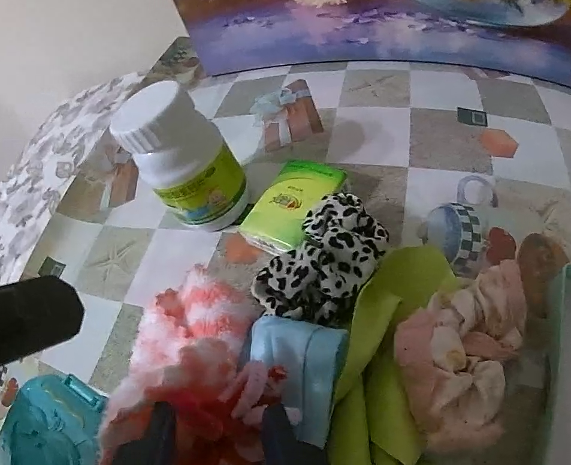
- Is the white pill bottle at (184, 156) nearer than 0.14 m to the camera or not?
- No.
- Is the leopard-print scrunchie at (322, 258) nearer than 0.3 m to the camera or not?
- Yes.
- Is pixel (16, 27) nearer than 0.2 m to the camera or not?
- No.
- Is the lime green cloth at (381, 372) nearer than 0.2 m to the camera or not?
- Yes.
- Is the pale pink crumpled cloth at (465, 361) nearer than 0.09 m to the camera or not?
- No.
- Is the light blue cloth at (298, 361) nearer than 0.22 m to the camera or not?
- Yes.
